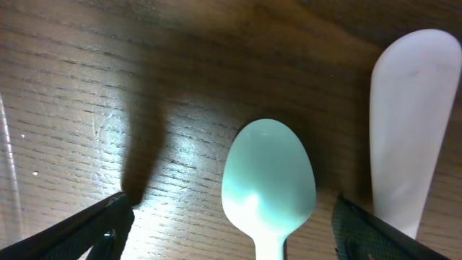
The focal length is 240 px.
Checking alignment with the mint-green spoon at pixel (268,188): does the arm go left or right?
right
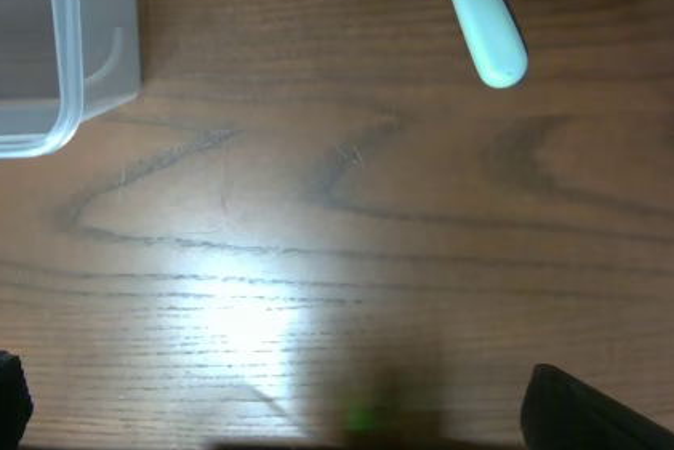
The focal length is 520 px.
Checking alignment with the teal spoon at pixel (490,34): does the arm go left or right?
right
